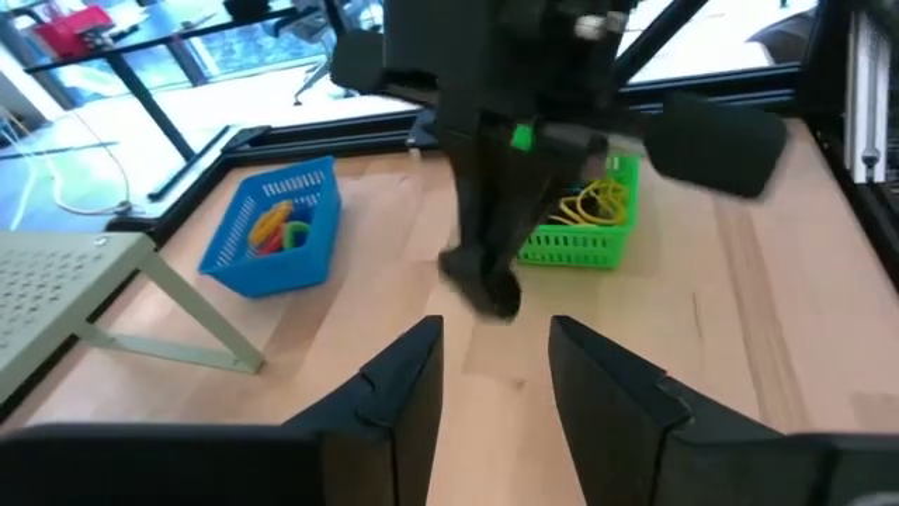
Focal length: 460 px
Along the tool's pointing axis, how far past the tip is the green basket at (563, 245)? Answer in a sentence. -> The axial distance from the jaws to the green basket is 24.2 cm.
do i go right to grab the green basket? Reply YES or NO. -> YES
